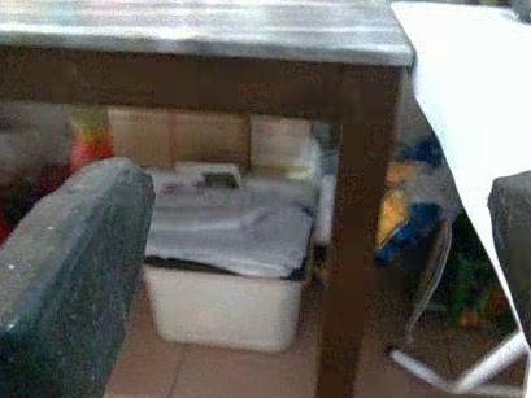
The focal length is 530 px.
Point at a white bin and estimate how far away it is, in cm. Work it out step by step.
Position in the image: (200, 309)
Edge pixels: (153, 304), (298, 314)
Apparent size = sqrt((298 - 153)^2 + (314 - 304)^2) = 145 px
True size: about 28.8 cm
Depth = focal length * true size / apparent size = 530 * 28.8 / 145 = 105.3 cm
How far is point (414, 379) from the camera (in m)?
1.034
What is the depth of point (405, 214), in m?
0.901
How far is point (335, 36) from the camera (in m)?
0.567
